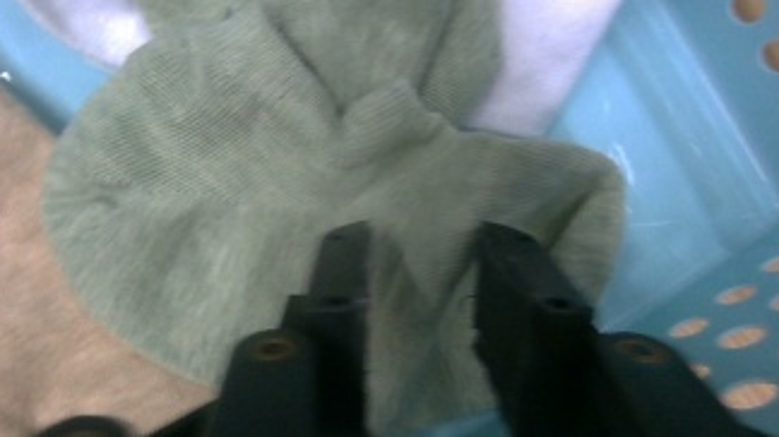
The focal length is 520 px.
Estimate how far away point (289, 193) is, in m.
0.11
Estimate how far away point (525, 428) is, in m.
0.08
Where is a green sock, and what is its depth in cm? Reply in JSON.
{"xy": [320, 183], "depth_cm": 11.1}
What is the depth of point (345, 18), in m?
0.11
